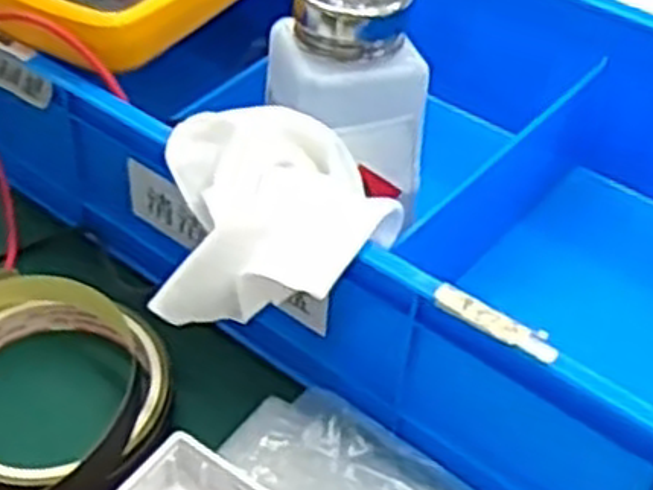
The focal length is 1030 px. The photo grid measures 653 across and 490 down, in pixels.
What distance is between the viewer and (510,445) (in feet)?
1.133

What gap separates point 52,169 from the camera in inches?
17.04

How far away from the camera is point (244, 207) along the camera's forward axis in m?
0.336

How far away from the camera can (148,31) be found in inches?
15.50

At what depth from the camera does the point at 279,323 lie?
1.231ft

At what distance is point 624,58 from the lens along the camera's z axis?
45.2cm

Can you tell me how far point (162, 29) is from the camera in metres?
0.401

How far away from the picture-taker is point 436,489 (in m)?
0.346
